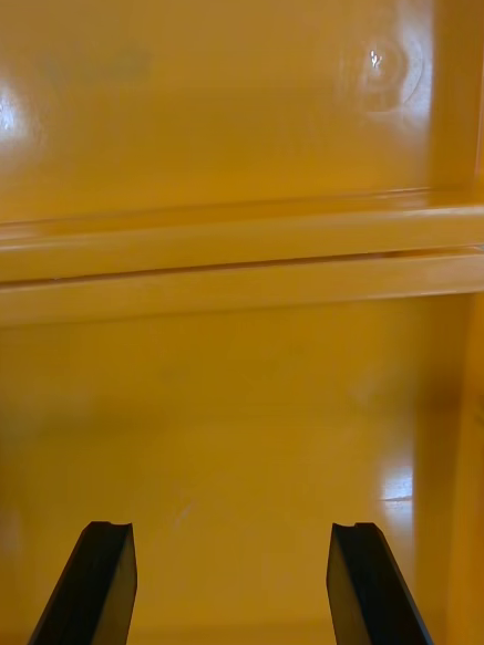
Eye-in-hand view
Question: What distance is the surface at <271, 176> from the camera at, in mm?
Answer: 210

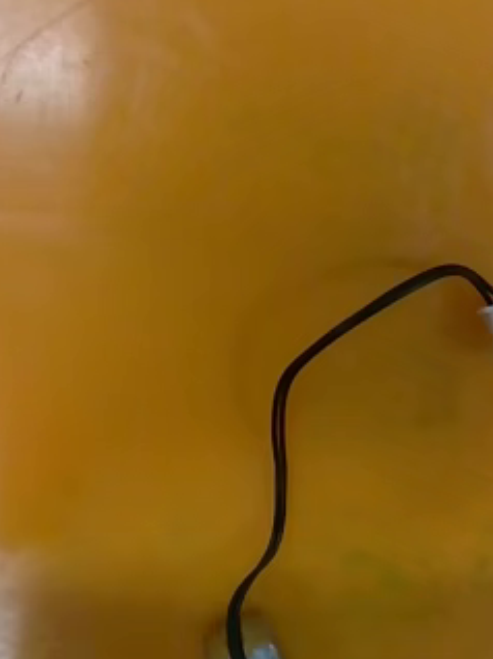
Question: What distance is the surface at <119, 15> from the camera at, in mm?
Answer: 105

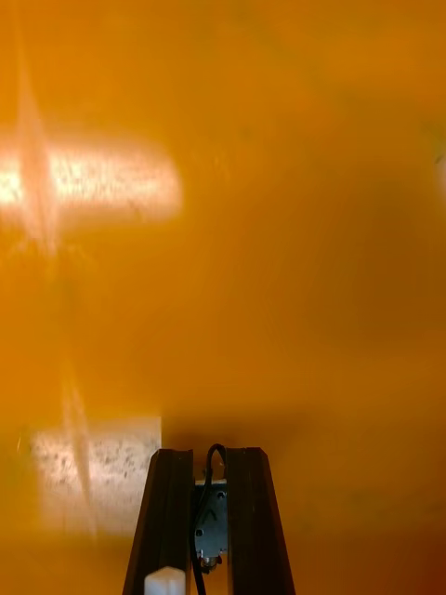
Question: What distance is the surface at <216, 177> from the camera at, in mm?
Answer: 87

